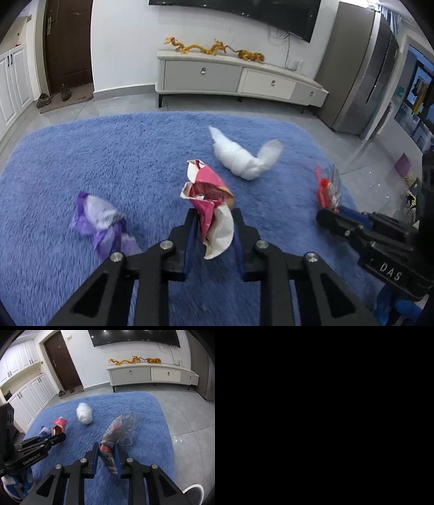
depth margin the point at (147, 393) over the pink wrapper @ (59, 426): 5.3 cm
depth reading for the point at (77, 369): 124.3 cm
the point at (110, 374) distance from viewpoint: 103.4 cm
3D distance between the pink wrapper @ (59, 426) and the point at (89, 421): 7.3 cm
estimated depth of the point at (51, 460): 14.9 cm
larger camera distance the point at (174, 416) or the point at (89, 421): the point at (174, 416)
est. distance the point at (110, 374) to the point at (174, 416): 100.1 cm
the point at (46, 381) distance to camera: 162.9 cm
